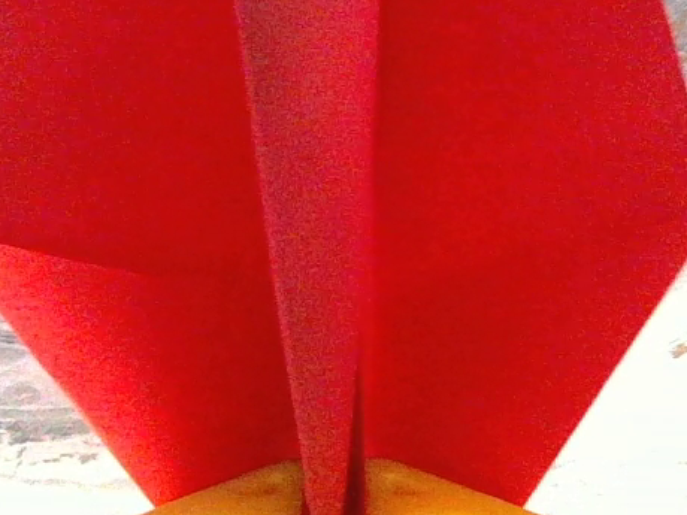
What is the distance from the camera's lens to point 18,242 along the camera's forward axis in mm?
79

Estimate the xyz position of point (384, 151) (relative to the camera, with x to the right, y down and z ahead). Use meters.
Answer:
(0.006, -0.015, 0.086)

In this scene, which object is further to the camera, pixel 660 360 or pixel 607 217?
pixel 660 360

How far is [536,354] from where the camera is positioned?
91 mm

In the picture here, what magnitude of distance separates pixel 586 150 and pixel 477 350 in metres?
0.03

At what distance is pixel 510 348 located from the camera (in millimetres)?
90

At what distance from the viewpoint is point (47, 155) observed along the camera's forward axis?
3.11 inches

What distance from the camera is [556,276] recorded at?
8.9 centimetres

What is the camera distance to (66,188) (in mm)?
80

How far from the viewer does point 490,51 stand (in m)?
0.08

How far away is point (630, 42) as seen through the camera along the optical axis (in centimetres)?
8.7

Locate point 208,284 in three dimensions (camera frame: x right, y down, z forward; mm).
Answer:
(-19, 4, 83)

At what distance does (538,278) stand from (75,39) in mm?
74

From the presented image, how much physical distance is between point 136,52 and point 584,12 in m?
0.06

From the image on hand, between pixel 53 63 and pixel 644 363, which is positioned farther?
pixel 644 363

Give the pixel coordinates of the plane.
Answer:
(317,150)

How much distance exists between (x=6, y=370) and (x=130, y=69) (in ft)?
0.17
